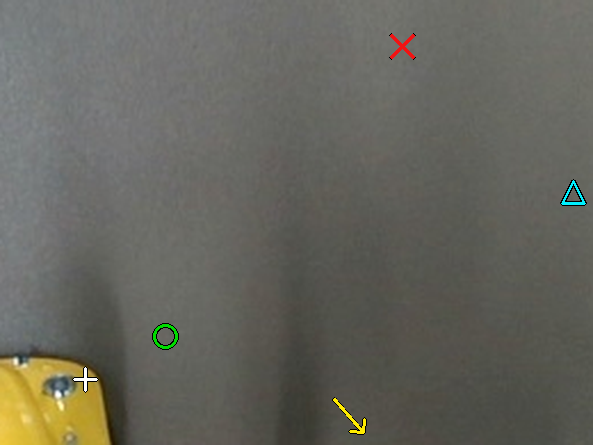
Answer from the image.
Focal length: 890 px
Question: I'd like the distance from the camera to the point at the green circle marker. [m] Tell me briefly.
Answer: The camera is 0.165 metres from the point at the green circle marker.

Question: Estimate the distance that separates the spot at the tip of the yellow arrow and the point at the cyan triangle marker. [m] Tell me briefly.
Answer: The distance is about 0.061 metres.

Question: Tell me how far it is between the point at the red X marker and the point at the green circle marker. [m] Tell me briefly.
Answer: 0.071 metres or so.

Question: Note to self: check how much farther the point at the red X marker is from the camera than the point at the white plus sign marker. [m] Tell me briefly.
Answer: The gap is 0.029 metres.

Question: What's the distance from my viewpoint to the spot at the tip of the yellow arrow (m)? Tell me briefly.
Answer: Roughly 0.172 metres from the viewpoint.

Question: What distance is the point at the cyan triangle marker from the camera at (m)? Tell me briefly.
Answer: About 0.183 metres from the camera.

